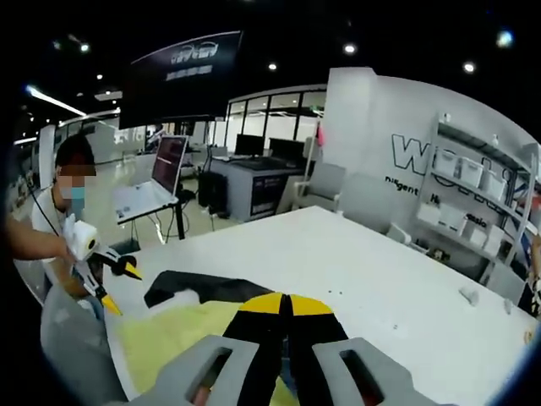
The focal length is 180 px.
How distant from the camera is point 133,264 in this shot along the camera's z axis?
15.52 inches

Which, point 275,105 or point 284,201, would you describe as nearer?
point 284,201

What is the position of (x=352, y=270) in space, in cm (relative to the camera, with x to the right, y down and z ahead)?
(25.7, 20.9, 57.6)

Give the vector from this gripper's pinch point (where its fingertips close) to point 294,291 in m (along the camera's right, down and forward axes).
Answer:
(0.028, 0.167, 0.334)

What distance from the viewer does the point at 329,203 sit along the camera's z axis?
231.3cm

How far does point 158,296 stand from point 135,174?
4073 millimetres

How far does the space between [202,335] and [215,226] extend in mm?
2110

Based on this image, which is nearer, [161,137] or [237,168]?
[161,137]

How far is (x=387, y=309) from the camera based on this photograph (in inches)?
15.67

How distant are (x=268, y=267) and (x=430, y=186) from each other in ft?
8.037

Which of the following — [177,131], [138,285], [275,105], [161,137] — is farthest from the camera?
[275,105]

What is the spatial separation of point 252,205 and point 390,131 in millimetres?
2243

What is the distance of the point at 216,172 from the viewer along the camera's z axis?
2.690m

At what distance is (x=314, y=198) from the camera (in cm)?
244.5

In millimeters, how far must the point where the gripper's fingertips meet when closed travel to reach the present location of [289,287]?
382

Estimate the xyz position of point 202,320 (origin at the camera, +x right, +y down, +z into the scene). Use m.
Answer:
(-0.172, 0.242, 0.314)

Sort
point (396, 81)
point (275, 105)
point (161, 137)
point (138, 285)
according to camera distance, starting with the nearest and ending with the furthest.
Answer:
point (138, 285) < point (161, 137) < point (396, 81) < point (275, 105)

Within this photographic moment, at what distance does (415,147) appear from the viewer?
1.827 m

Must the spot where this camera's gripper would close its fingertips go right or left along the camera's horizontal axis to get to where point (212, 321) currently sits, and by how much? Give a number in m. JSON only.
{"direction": "left", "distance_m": 0.161}

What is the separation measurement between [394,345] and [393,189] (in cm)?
134.8

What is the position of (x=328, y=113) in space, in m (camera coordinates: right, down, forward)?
(0.724, -1.477, 2.352)

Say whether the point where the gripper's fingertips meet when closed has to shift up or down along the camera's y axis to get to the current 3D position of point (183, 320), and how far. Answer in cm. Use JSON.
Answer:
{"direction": "down", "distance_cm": 18.8}

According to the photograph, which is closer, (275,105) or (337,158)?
(337,158)

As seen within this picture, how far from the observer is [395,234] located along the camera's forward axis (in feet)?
4.011

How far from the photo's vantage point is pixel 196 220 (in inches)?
92.37

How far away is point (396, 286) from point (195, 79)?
1003 mm

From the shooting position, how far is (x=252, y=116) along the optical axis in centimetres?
450.0
